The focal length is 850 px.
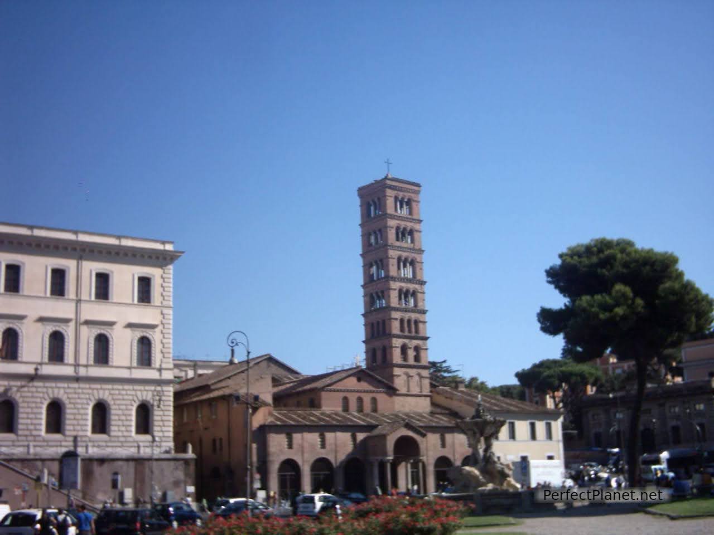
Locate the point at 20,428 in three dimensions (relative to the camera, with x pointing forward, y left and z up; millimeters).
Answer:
(42625, 16852, -8097)

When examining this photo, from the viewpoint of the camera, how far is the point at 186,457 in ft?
153

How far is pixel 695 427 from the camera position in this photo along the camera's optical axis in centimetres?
6950

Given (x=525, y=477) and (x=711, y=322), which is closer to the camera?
(x=711, y=322)

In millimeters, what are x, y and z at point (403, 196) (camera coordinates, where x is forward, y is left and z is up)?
(76750, -4205, 6421)

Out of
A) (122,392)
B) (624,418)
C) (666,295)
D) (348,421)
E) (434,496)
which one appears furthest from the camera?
(624,418)

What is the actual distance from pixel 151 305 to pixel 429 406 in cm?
3013

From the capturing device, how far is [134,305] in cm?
4722

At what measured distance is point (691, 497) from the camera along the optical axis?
31.2 meters

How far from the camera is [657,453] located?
67.2m

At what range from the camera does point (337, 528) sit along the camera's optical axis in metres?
17.0

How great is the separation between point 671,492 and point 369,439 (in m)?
27.1

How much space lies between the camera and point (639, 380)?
40.1 metres

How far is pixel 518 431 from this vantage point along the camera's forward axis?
2653 inches

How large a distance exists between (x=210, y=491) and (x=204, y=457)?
2260 millimetres

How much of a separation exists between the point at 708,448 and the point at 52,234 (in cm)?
5078

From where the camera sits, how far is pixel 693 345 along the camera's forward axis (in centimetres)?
7569

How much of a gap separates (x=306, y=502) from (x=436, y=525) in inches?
802

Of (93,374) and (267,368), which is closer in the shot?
(93,374)

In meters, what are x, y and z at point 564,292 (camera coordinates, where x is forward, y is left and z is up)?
(43.09, -10.50, -1.29)

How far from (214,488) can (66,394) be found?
43.1 ft

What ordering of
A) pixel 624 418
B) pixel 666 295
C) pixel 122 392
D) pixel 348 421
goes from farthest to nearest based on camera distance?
1. pixel 624 418
2. pixel 348 421
3. pixel 122 392
4. pixel 666 295

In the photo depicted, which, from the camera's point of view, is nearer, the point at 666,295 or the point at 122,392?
the point at 666,295
